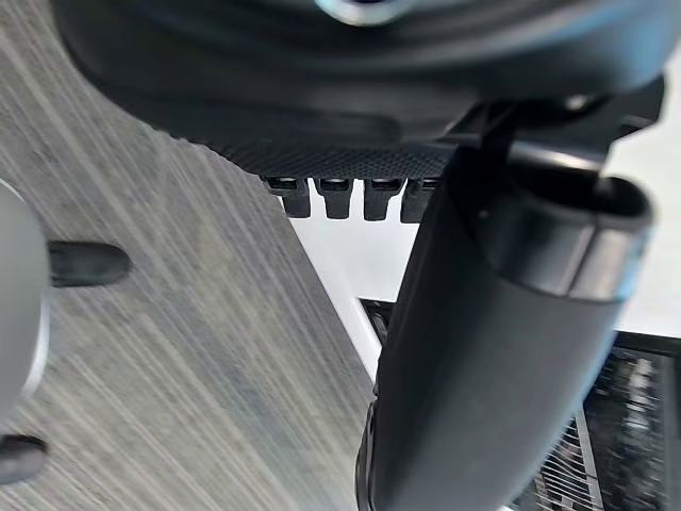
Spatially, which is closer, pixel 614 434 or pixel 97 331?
pixel 614 434

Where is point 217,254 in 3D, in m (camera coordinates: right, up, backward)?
(-0.264, 0.031, -0.610)

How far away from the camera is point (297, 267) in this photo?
720 mm

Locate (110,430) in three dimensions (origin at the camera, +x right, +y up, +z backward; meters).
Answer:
(-0.403, -0.261, -0.520)

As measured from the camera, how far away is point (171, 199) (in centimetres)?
55.7

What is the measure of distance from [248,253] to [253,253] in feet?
0.036

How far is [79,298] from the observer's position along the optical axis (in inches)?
19.23

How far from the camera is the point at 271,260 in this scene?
0.680 meters

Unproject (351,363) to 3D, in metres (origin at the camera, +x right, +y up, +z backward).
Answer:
(-0.010, -0.242, -0.836)

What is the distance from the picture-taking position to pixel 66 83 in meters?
0.460

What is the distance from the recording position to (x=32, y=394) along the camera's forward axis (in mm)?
459

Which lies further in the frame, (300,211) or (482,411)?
(300,211)

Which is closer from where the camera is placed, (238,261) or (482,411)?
(482,411)

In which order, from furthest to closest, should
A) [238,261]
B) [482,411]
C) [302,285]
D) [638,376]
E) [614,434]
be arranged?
[302,285], [238,261], [614,434], [638,376], [482,411]

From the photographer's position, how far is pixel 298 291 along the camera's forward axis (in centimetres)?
72.5

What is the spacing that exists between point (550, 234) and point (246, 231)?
655 millimetres

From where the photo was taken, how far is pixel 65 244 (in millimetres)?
470

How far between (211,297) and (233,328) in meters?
0.078

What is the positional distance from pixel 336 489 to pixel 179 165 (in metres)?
0.837

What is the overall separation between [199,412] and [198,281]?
0.250m

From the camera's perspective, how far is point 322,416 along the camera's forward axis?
0.785 m

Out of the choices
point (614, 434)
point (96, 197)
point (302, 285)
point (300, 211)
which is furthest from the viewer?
point (302, 285)

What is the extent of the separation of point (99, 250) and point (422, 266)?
23.69 inches
